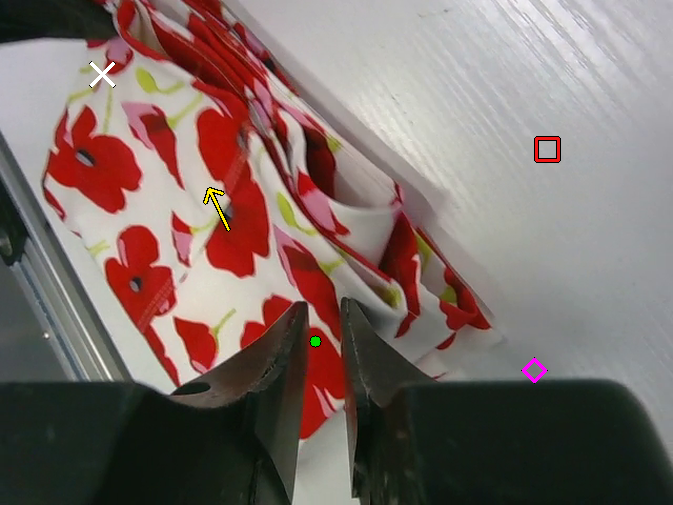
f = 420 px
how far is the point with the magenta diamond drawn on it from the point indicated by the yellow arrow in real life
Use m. 0.157 m
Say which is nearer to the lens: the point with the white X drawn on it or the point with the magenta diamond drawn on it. I'd say the point with the magenta diamond drawn on it.
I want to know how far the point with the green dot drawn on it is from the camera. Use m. Its depth is about 0.172 m.
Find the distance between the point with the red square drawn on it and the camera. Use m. Approximately 0.128 m.
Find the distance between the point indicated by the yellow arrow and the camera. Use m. I'd estimate 0.197 m.
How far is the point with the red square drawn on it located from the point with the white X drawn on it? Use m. It's about 0.213 m.
